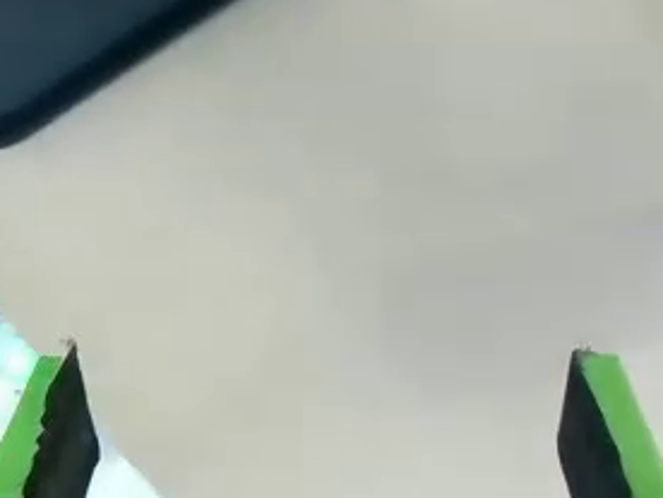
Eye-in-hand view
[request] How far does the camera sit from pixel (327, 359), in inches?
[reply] 17.9 inches
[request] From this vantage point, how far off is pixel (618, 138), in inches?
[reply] 14.4 inches
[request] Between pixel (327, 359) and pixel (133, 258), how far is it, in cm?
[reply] 11.4 centimetres
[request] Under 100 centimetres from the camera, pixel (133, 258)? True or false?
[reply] true
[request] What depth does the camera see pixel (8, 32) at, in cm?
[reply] 36.8 centimetres
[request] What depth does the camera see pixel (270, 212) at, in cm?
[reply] 41.6 centimetres
